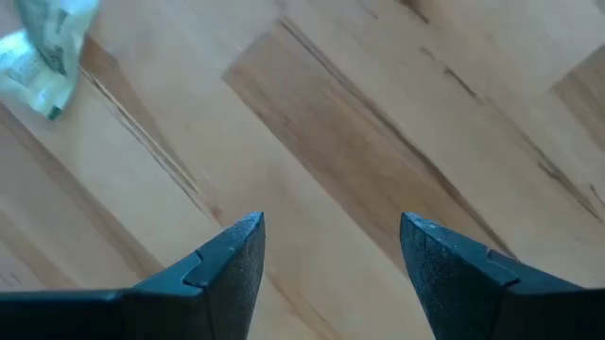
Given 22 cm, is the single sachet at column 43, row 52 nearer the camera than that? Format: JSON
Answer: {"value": true}
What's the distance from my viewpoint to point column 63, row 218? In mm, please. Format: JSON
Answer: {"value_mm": 156}
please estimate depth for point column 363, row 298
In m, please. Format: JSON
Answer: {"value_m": 0.148}
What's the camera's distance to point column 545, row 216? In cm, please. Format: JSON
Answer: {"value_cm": 13.5}
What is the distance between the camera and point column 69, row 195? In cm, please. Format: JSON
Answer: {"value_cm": 15.4}
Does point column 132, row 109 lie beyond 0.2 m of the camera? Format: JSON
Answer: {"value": false}
